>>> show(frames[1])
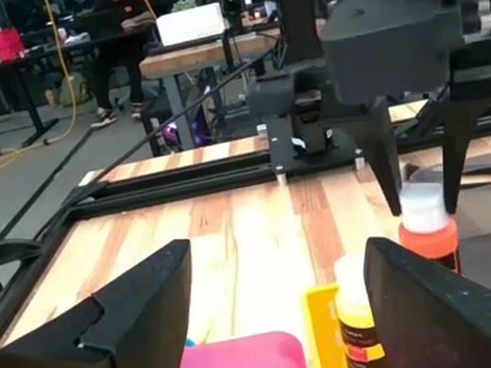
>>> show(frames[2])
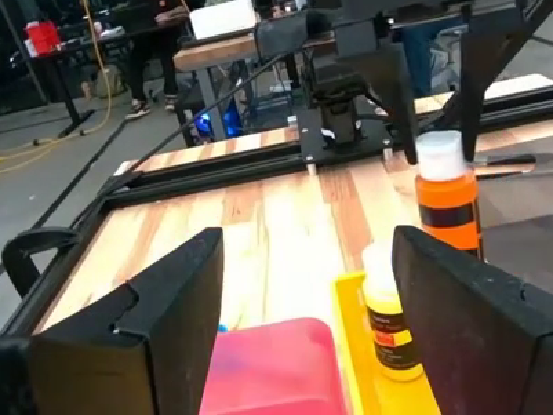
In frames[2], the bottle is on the right.
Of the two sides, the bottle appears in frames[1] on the right.
